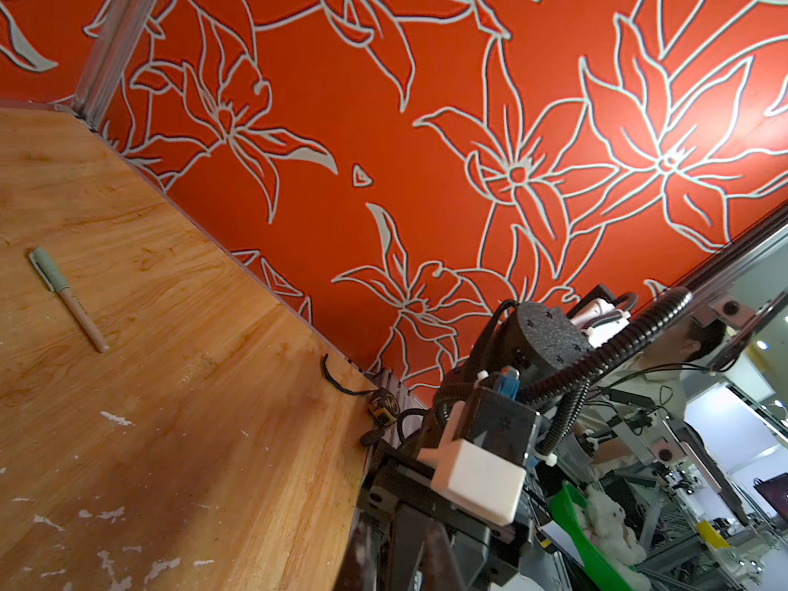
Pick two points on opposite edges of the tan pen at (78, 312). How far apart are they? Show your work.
Actual size: about 13.5 cm
Edge pixels: (33, 250), (106, 351)
Apparent size = sqrt((106 - 33)^2 + (351 - 250)^2) = 125 px
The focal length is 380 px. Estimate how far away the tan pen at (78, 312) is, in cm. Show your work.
Depth = focal length * actual size / apparent size = 380 * 13.5 / 125 = 41.0 cm
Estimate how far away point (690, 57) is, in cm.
57.6
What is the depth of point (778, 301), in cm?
56.3
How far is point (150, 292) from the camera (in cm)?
51.6
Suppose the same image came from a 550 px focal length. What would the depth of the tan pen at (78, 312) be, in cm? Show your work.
Depth = focal length * actual size / apparent size = 550 * 13.5 / 125 = 59.4 cm
